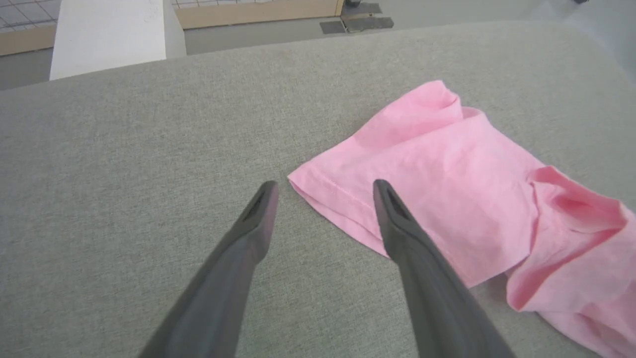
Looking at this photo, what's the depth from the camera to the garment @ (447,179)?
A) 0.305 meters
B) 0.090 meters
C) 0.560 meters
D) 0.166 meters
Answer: D
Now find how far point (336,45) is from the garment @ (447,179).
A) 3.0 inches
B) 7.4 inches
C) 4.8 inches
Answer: B
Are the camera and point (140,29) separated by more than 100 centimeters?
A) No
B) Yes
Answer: A
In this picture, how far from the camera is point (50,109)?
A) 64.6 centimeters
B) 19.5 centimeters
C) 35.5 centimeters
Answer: B
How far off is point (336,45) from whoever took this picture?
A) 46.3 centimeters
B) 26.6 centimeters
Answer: B
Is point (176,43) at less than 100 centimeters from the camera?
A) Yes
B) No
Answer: A
